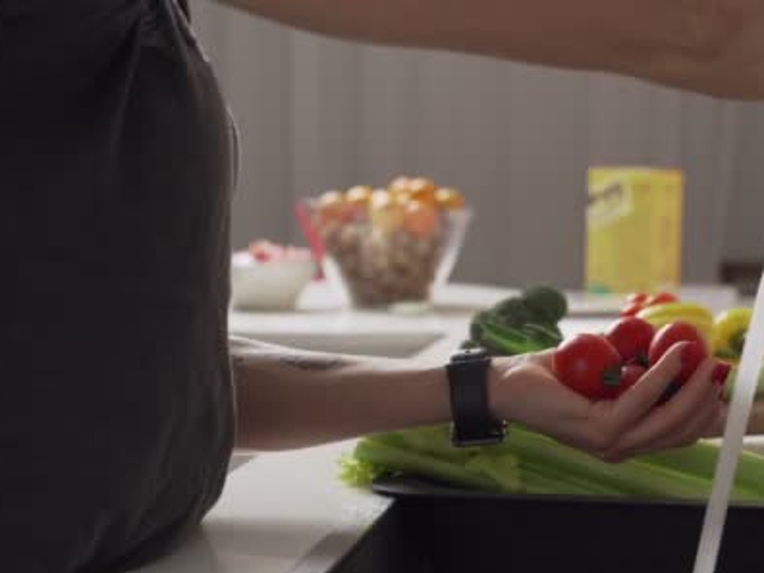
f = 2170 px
the smartwatch at (x=471, y=402) camera distance - 1.56 m
closer one (the surface at (x=641, y=566), the bowl of fruit at (x=388, y=238)) - the surface at (x=641, y=566)
the surface at (x=296, y=408) depth value - 1.58 m
3D dist the smartwatch at (x=471, y=402) to the yellow box at (x=633, y=230) - 1.41 m
the yellow box at (x=633, y=230) camera distance - 2.95 m
dist the leafy green vegetable at (x=573, y=469) to the bowl of fruit at (x=388, y=238) - 1.37 m
distance between the surface at (x=296, y=408) and the surface at (x=51, y=354) - 0.32 m
